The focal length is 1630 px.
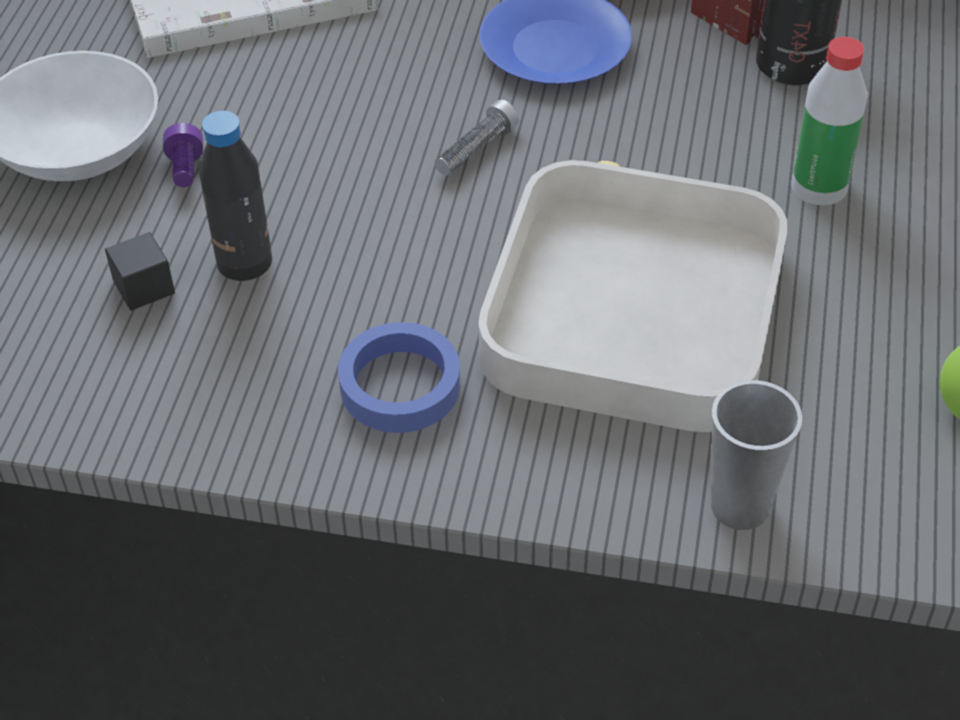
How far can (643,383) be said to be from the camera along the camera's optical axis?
1.303 metres

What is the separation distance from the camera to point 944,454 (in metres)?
1.310

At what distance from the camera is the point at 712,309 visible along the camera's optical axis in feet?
4.636

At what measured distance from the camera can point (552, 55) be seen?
1.644 meters

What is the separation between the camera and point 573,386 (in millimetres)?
1325

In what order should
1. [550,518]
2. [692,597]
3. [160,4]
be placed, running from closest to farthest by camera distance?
[550,518], [160,4], [692,597]

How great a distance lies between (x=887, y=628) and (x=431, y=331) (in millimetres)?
1047

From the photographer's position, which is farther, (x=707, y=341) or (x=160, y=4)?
(x=160, y=4)

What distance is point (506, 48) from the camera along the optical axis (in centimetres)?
164.6

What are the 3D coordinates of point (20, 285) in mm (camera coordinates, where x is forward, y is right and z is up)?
(1447, -407, 66)

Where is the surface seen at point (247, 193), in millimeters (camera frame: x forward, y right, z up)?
(1376, -196, 140)

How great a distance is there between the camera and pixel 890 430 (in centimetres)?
132.6

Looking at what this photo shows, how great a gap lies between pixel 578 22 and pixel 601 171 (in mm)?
270

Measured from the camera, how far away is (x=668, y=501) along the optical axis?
128.2 cm

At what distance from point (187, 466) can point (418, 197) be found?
0.359m

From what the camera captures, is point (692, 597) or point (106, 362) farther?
point (692, 597)

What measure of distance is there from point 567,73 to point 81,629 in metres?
1.048

